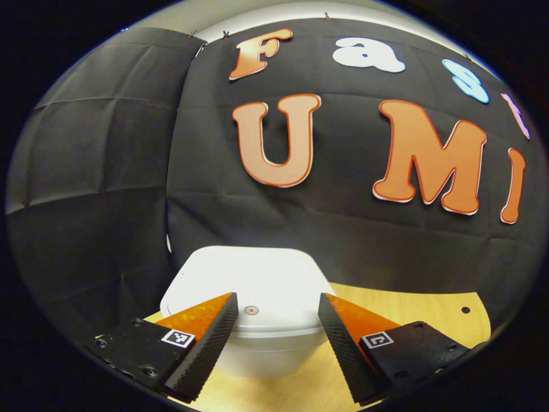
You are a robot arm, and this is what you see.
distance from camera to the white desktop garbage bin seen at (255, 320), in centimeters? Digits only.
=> 15.1
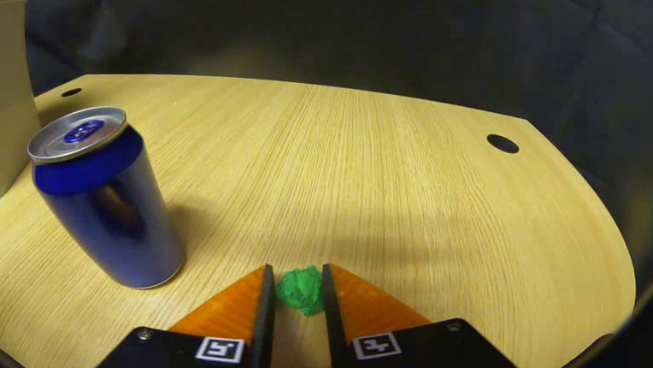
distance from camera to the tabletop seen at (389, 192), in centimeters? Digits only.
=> 24.3
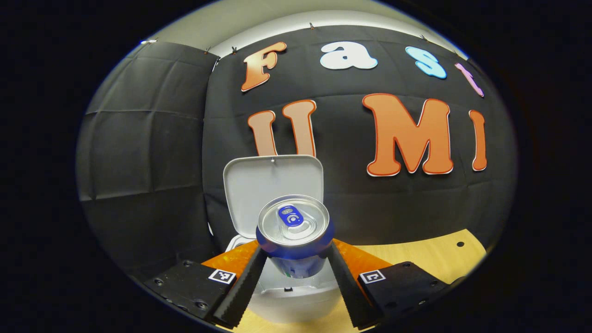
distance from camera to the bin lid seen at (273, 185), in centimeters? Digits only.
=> 30.6
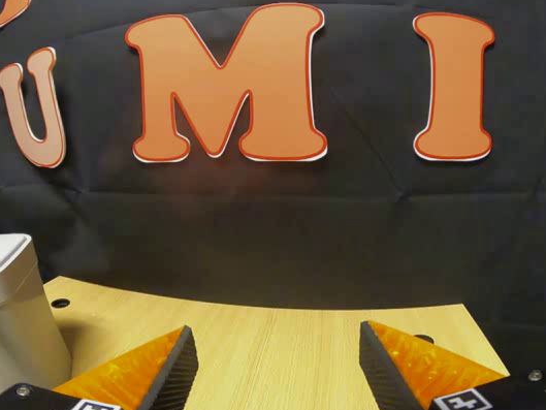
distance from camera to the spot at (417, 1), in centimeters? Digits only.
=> 42.6
